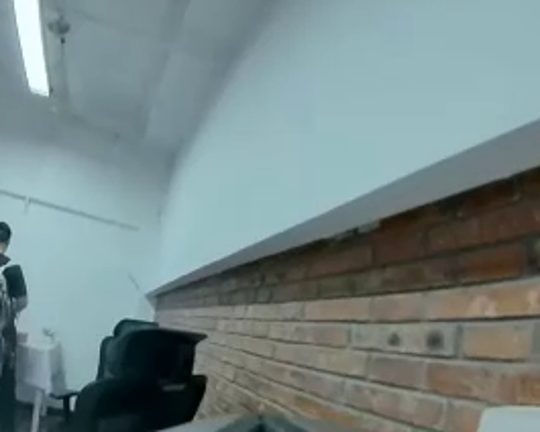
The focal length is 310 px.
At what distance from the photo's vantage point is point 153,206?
12.130 ft

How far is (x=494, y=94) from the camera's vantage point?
13.87 inches

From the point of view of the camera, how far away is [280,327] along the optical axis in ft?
2.909

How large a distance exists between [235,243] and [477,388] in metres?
0.799

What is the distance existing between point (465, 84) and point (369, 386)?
54.7 centimetres

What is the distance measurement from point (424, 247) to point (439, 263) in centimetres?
4.6

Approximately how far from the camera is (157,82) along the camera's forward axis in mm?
2825

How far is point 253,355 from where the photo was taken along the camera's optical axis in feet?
3.165

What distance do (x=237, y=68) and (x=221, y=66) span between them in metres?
0.651

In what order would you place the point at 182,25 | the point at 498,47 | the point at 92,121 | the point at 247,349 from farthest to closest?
the point at 92,121, the point at 182,25, the point at 247,349, the point at 498,47

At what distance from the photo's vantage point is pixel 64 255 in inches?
120.56

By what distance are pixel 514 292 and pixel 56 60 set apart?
12.234 ft

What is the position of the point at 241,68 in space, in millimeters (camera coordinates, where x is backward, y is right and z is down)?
(-1862, -172, -924)

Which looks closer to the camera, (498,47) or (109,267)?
(498,47)

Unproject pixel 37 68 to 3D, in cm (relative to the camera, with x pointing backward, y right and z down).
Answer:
(-226.2, -202.4, -137.9)

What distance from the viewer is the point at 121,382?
2.201 ft

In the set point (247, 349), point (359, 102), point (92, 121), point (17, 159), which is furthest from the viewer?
point (92, 121)

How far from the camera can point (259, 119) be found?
3.920 ft

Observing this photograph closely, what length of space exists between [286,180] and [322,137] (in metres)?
0.158

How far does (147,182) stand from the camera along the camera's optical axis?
375.1 cm

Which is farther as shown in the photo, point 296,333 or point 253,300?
point 253,300

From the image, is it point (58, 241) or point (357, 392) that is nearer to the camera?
point (357, 392)

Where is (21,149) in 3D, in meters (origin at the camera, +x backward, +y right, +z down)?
(-3.120, -2.972, -0.892)
